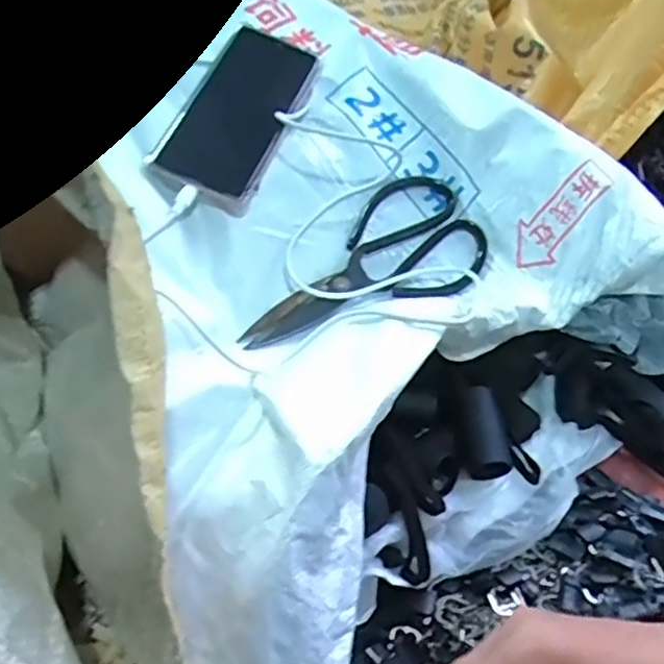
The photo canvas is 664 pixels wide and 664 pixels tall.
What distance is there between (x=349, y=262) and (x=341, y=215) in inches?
1.58

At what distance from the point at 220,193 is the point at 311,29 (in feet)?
0.64

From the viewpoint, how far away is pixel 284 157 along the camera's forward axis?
50.6cm

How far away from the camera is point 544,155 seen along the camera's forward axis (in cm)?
52.0

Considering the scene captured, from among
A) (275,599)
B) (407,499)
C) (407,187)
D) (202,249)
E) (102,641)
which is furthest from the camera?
(407,187)

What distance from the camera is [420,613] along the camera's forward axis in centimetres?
40.2

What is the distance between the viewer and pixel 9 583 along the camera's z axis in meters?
0.29

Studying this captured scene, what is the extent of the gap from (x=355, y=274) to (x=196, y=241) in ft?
0.39

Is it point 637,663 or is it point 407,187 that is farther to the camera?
point 407,187

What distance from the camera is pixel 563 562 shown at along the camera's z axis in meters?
0.41

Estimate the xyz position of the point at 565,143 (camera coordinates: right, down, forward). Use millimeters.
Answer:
(185, -150, 519)

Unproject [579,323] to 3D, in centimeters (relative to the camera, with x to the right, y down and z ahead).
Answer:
(18.7, -0.6, 49.3)

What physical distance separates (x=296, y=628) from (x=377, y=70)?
43.8 centimetres

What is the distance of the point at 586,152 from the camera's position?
513mm

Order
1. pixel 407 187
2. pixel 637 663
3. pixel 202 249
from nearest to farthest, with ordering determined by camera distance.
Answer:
pixel 637 663 < pixel 202 249 < pixel 407 187

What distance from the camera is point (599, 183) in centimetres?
49.6

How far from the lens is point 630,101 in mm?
573

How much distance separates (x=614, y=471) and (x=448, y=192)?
0.819 ft

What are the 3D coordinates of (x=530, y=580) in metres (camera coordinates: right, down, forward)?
(0.124, 0.156, 0.406)

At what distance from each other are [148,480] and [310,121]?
34.1 cm

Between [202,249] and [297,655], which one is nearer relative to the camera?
[297,655]

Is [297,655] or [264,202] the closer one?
[297,655]

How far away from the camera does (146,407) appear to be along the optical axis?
27.1 centimetres
